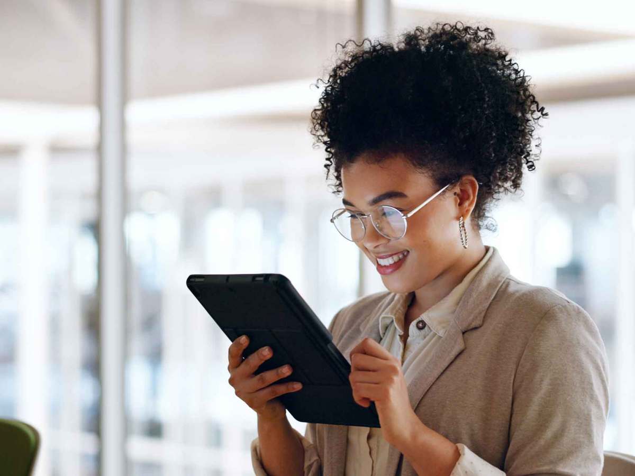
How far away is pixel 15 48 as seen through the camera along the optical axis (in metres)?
3.44

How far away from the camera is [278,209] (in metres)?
3.08

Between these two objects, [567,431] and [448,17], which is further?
[448,17]

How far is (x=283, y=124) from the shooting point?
3039 millimetres

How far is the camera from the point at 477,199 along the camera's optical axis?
1.33 m

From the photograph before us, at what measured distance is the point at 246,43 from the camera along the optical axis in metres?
3.03

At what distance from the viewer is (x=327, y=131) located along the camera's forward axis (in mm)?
1416

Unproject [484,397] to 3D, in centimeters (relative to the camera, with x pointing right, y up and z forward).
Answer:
(26, -25, 116)

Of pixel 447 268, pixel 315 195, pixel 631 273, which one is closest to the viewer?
pixel 447 268

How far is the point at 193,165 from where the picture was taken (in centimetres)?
325

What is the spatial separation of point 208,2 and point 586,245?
1.81 m

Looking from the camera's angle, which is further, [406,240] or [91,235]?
[91,235]

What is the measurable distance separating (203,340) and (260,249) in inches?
20.5

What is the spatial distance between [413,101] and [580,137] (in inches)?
63.5

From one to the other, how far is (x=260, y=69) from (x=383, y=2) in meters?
0.64

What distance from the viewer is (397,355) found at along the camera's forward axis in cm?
138

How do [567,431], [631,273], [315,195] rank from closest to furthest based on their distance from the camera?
[567,431]
[631,273]
[315,195]

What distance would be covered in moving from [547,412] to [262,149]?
2.18 meters

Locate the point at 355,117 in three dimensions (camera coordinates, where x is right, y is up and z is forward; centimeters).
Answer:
(7, 21, 132)

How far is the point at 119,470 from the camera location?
11.0 feet

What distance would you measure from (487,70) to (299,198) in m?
1.77

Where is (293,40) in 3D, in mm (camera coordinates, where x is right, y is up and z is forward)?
(-94, 771, 2904)
